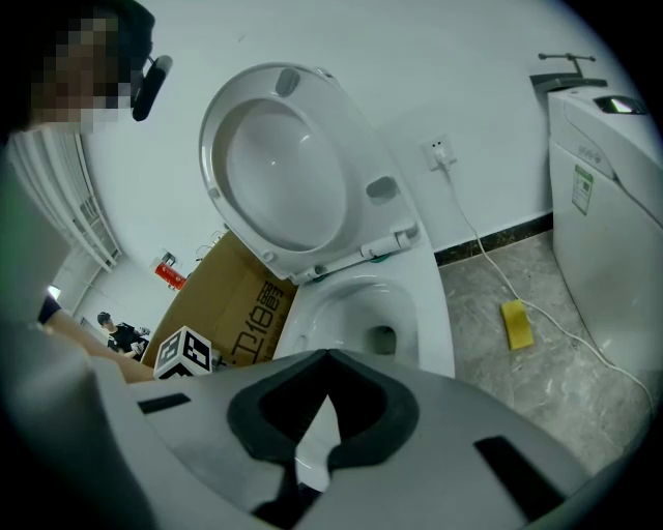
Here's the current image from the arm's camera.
Point <294, 339> is at a depth of 13.8 in.
The bowl at pixel <351, 311> is at a depth of 15.9 in.
Point <471, 242> is at a depth of 18.6 in.
Point <397, 251> is at a depth of 11.1 in.
Point <261, 206> is at a depth of 11.6 in.
Point <434, 238> is at a depth of 20.1 in.
In this photo, of point <436, 150> and point <335, 134>, the one closer to the camera is point <335, 134>.
Point <471, 242> and the bowl at pixel <351, 311> are 20.8 in apart.
